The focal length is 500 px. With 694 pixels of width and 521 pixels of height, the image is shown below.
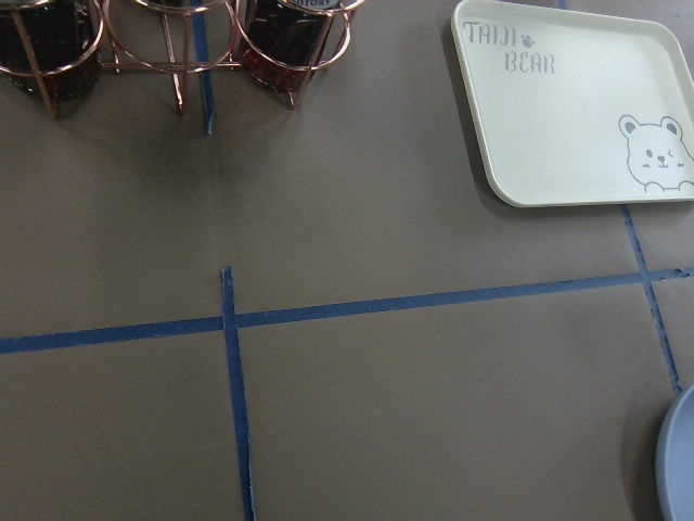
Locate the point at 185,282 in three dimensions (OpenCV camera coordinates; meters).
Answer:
(-0.115, 0.014, 0.358)

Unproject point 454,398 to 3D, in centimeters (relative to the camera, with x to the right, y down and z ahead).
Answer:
(8.5, 10.7, 39.9)

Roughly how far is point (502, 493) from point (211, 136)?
357 mm

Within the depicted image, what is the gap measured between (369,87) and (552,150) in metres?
0.192

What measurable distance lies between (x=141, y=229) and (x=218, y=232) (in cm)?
5.3

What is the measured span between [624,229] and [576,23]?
9.27 inches

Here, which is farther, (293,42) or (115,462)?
(293,42)

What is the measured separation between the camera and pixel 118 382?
1.081 ft

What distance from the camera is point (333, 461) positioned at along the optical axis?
0.358 meters

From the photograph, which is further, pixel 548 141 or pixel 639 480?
pixel 548 141

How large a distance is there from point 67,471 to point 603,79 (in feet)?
1.977

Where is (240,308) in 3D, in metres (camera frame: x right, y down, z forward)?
(-0.078, 0.033, 0.365)

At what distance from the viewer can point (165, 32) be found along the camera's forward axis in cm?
39.6

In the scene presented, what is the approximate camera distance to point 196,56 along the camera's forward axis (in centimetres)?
40.5

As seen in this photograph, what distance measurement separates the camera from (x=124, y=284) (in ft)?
1.133

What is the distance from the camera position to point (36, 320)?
32.4 cm

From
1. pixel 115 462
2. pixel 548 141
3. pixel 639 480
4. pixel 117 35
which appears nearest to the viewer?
pixel 115 462

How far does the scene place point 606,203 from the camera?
0.491 meters

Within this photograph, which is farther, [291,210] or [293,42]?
[291,210]

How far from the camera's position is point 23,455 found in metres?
0.304

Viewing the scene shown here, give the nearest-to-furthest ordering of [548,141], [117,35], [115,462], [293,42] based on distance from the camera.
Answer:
[115,462], [293,42], [117,35], [548,141]

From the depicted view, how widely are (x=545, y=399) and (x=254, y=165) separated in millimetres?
308

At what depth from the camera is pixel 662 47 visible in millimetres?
589
